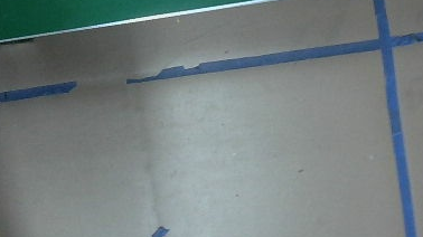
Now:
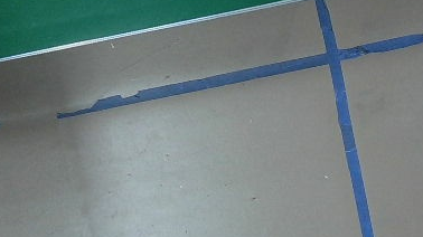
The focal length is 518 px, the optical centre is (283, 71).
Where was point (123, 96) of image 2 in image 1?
[186, 67]
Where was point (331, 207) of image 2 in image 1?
[374, 186]
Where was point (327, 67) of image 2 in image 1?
[379, 52]
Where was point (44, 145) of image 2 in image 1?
[114, 107]
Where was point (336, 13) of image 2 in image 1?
[391, 1]
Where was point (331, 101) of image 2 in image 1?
[381, 85]
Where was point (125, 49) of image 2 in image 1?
[190, 24]
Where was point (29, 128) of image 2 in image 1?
[102, 90]
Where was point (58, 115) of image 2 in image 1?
[128, 81]
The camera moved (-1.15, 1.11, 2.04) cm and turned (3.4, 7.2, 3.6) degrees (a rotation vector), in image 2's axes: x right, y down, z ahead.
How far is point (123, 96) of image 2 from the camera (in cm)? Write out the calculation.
Match in image 1: (186, 67)
Lens distortion: small
Corrected for the turn = (186, 67) rotated by (-3.4, -7.2, -3.6) degrees = (117, 107)
Parallax in y = 107 − 96 = 11 px
Pixels from centre = 107 − 71 = 36 px
Depth = (focal length × move down − pixels from centre × move ahead) ÷ parallax = (518 × 1.11 − 36 × 2.04) ÷ 11 = (574.98 − 73.44) ÷ 11 = 501.54 ÷ 11 = 45.6 cm
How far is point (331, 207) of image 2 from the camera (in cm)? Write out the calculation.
Match in image 1: (374, 186)
Lens distortion: small
Corrected for the turn = (374, 186) rotated by (-3.4, -7.2, -3.6) degrees = (317, 213)
Parallax in x = 317 − 331 = -14 px
Pixels from centre = 317 − 283 = 34 px
Depth = (focal length × move right − pixels from centre × move ahead) ÷ parallax = (518 × (-1.15) − 34 × 2.04) ÷ (-14) = (-595.7 − 69.36) ÷ (-14) = -665.06 ÷ (-14) = 47.5 cm
